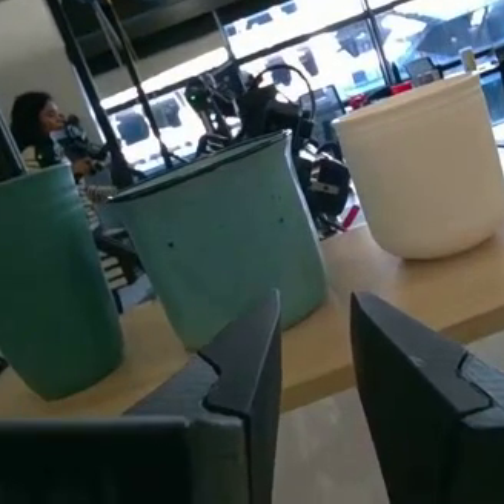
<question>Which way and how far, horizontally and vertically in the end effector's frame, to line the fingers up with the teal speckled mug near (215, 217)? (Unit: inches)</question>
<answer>Go 1.7 in left and 1.0 in down.</answer>
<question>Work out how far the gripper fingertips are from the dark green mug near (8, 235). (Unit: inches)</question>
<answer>It measures 8.3 in.</answer>
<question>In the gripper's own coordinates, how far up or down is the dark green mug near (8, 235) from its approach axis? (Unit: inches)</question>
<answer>Move 1.5 in down.</answer>
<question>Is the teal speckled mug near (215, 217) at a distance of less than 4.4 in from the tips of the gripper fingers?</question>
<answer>No.</answer>
